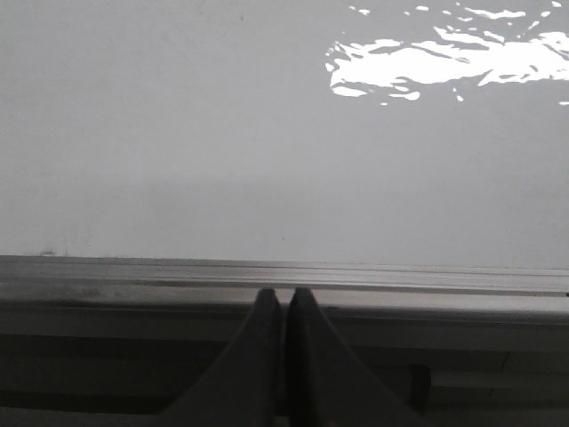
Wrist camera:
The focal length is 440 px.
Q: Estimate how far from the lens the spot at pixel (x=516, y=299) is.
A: 17.7 centimetres
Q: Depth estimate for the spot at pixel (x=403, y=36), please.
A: 20.0 centimetres
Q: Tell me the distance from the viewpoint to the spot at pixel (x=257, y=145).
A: 19.7 centimetres
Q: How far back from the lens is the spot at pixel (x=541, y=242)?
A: 18.3 centimetres
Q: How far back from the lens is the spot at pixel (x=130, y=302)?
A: 17.6 centimetres
